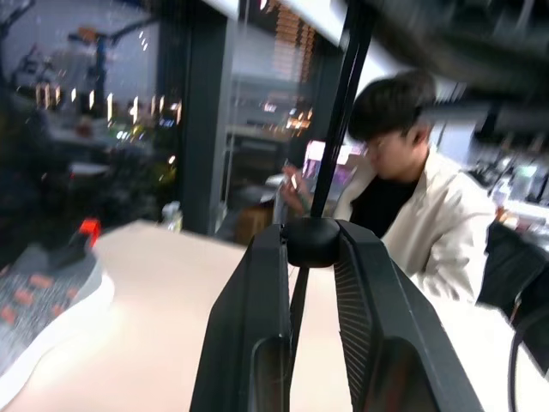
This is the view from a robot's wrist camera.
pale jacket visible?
yep
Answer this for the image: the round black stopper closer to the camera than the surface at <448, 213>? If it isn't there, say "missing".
yep
